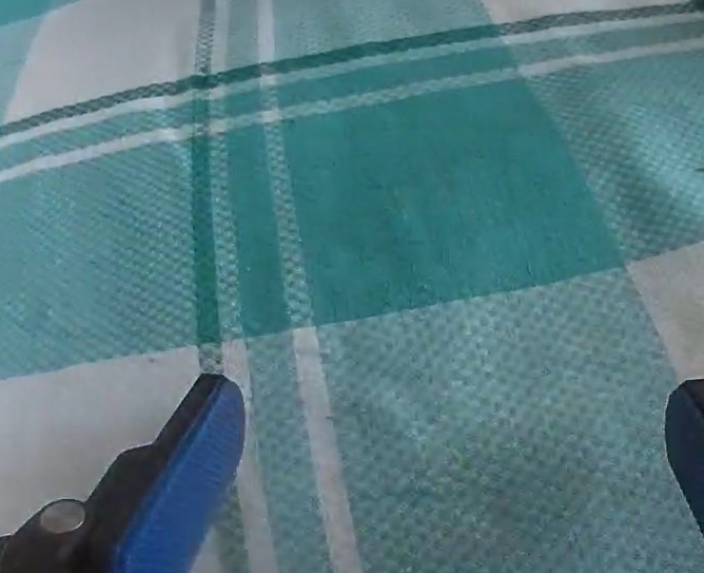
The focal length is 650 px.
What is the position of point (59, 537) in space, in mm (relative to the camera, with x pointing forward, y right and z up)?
(73, -38, -33)

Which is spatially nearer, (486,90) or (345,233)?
(345,233)

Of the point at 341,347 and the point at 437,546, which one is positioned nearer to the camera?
the point at 437,546

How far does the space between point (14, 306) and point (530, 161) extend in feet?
0.476

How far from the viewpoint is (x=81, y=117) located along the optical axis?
200mm

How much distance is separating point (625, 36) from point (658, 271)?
0.095m

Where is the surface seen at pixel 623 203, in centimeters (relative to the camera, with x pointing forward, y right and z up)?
(15.4, 6.8, 2.0)

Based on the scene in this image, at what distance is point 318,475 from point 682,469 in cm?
7.0

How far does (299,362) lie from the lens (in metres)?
0.143

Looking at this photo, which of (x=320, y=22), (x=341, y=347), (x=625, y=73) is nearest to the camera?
(x=341, y=347)

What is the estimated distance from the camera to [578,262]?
147 millimetres

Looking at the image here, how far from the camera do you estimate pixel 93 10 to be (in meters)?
0.240

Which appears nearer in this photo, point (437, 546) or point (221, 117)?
point (437, 546)

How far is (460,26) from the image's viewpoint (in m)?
0.201

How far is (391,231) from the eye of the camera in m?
0.158

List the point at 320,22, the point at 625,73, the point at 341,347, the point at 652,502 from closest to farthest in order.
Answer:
the point at 652,502
the point at 341,347
the point at 625,73
the point at 320,22

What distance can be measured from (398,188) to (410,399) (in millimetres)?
58

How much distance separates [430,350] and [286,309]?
0.035 metres

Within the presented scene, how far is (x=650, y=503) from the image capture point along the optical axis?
0.114 metres

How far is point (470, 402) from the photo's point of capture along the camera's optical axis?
0.133 m

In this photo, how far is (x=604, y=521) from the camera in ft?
0.375

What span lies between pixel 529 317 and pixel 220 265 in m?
0.075

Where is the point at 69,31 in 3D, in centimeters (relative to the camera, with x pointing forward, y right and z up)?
(23.3, -11.9, 9.9)
